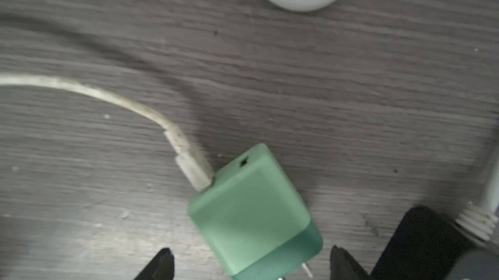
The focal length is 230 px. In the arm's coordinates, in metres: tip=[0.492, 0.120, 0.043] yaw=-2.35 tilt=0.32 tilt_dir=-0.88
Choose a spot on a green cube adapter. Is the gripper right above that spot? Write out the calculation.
Green cube adapter: pixel (250, 216)
Where the gripper would land: (257, 259)
Error right in the image ~ -0.002 m
Error up in the image ~ 0.018 m
Image right, in the arm's axes = (cos(yaw), sin(yaw)) = (cos(-2.35), sin(-2.35)) = (-0.703, -0.711)
Image up, in the arm's axes = (-sin(yaw), cos(yaw)) = (0.711, -0.703)
Move = error right * image right + error up * image up = -0.002 * (-0.703, -0.711) + 0.018 * (0.711, -0.703) = (0.014, -0.011) m
New position = tip + move = (0.492, 0.120) + (0.014, -0.011) = (0.506, 0.109) m
Length of the move = sqrt(0.014**2 + (-0.011)**2) = 0.018 m
Lined up (within 0.02 m)? 0.018 < 0.02, so yes
